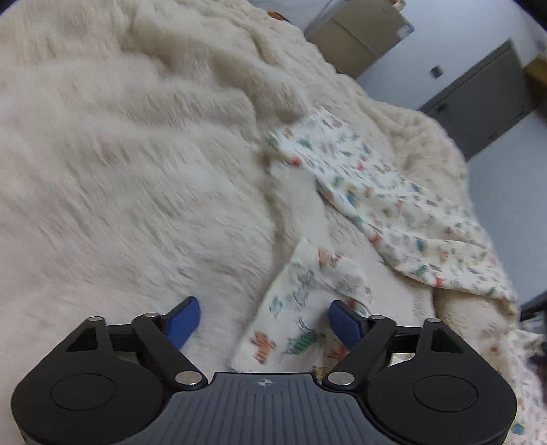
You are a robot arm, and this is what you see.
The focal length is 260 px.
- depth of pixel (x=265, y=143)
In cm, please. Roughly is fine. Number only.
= 24
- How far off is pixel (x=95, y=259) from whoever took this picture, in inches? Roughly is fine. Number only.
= 4
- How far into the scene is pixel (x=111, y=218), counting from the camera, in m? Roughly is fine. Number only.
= 0.13
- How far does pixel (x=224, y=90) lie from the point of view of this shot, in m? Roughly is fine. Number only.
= 0.25
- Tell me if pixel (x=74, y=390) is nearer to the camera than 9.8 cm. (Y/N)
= Y.
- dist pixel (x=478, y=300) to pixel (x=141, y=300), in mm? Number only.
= 369
